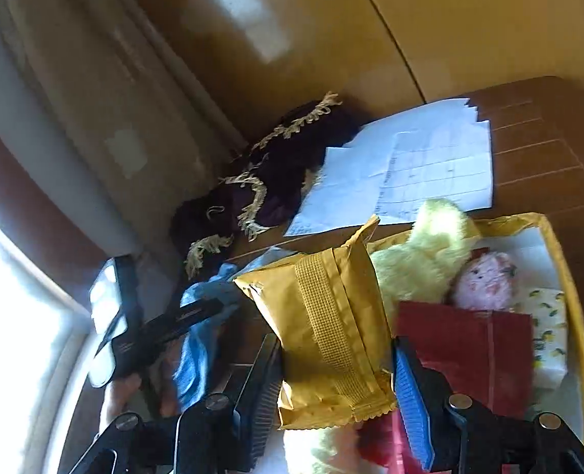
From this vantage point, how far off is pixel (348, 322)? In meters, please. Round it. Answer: Maybe 0.10 meters.
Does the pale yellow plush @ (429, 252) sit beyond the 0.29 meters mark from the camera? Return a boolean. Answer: false
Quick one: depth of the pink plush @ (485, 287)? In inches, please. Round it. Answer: Roughly 7 inches from the viewpoint.
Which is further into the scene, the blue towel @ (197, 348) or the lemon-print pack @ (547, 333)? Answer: The blue towel is further away.
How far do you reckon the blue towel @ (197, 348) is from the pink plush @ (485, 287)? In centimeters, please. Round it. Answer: Close to 30 centimeters.
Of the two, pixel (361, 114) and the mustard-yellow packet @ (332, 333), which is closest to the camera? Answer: Pretty sure it's the mustard-yellow packet @ (332, 333).
